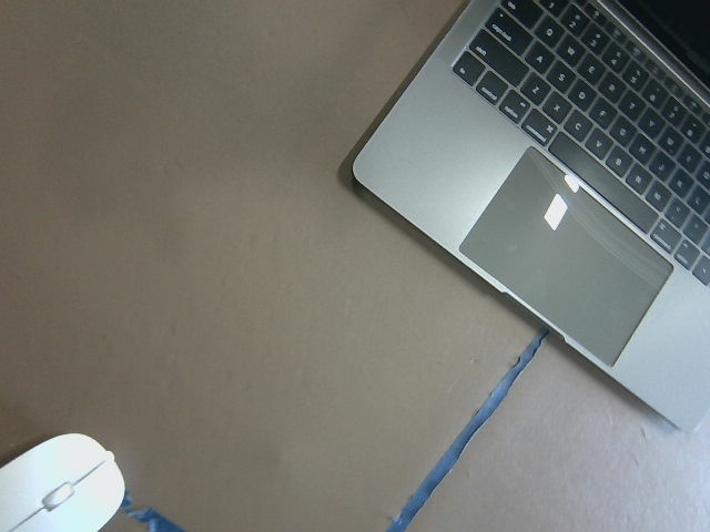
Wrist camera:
Seen from the camera, pixel 386,233 lies at a depth of 32.3 centimetres.
The range from the camera to pixel 108,355 is 29.0 centimetres.
Relative to the camera, pixel 135,212 sits at a depth of 29.3 centimetres.
Along the camera's viewing axis, pixel 429,108 is 32.5 centimetres out.
Looking through the camera, pixel 239,508 is about 30.5 centimetres away.
The vector from pixel 429,108 to pixel 135,212 has a length of 18.8 centimetres.
Measured in 3D, the distance from pixel 26,361 to pixel 239,508 is 14.6 centimetres.
Looking at pixel 693,126 and pixel 26,361, the one further back is pixel 693,126.
